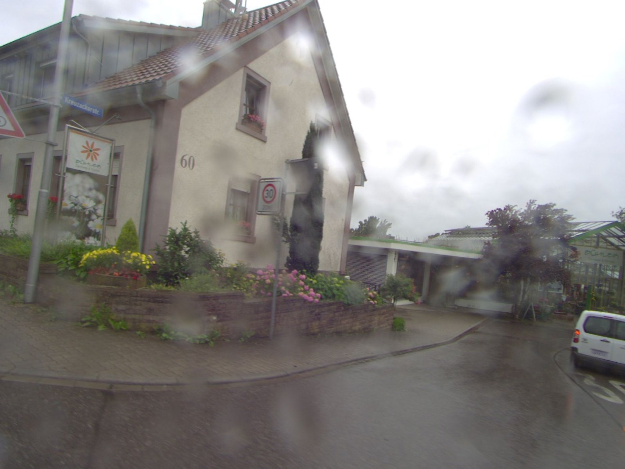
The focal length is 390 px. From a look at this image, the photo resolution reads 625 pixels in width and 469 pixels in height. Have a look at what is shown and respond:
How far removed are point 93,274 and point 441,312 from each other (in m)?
19.5

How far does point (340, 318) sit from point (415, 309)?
12608 millimetres

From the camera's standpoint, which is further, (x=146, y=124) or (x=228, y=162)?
(x=228, y=162)

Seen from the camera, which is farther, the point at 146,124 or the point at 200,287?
the point at 146,124

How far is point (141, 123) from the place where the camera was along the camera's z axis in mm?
8739

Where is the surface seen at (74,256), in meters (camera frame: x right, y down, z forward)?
(-4.14, 0.36, 6.63)

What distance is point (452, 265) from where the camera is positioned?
25.8 meters

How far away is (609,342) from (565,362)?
5.07ft

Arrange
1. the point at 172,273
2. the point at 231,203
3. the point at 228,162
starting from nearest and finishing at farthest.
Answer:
the point at 172,273, the point at 228,162, the point at 231,203

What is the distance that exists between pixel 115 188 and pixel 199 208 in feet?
7.15

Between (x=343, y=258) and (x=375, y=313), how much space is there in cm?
413

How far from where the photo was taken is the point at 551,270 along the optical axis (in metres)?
21.5

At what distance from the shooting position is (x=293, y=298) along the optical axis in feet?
26.0

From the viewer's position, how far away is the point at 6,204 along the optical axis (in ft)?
40.3

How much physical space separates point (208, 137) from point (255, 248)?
327cm

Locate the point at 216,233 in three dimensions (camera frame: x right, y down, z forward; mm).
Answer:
(-2443, -13, 9818)

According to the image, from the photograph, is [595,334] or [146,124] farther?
[595,334]

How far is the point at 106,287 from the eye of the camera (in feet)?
18.6

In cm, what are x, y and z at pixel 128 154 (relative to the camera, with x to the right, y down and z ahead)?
(-425, -177, 889)

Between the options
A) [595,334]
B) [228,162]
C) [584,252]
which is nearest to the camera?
[228,162]

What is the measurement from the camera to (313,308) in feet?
28.4

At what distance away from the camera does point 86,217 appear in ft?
26.1

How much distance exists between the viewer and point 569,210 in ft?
73.7
